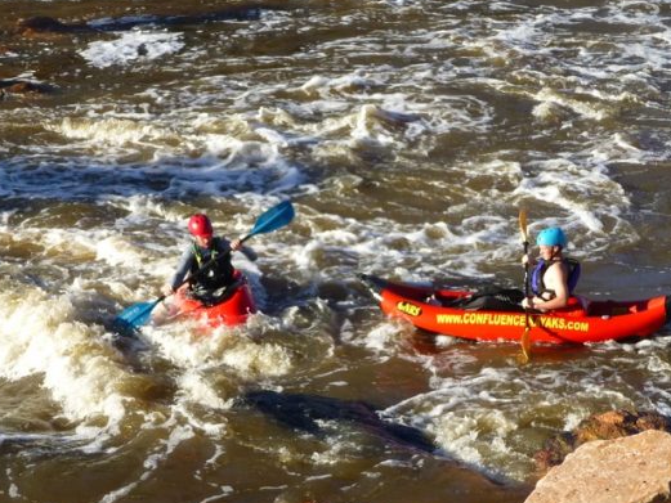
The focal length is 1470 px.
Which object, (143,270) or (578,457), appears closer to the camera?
(578,457)

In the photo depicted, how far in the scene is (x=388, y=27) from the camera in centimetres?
2045

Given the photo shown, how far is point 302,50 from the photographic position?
63.1ft

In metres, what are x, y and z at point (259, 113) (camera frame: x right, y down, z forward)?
(-0.85, -1.55, 16.57)

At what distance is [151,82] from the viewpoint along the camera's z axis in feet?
58.2

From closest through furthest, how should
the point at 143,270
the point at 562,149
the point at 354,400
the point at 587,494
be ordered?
the point at 587,494 < the point at 354,400 < the point at 143,270 < the point at 562,149

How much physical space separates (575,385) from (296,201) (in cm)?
462

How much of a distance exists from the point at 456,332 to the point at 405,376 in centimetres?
70

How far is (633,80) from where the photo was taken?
18.2 metres

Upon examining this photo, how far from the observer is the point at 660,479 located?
274 inches

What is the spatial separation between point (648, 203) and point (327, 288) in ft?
12.2

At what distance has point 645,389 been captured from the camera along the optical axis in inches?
405

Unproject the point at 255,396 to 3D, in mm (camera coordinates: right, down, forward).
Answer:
(-534, 974, 9862)

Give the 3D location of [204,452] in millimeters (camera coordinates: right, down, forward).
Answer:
(-818, 1252, 9187)

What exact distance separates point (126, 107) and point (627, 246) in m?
6.40

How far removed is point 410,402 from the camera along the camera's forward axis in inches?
396

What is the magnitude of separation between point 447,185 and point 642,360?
425 cm

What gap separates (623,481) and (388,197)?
743 cm

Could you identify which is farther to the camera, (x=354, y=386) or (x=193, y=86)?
(x=193, y=86)

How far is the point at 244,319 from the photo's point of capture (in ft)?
36.7

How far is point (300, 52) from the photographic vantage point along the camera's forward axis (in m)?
19.2

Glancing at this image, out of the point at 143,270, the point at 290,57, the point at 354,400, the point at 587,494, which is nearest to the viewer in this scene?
the point at 587,494

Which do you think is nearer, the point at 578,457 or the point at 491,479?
the point at 578,457
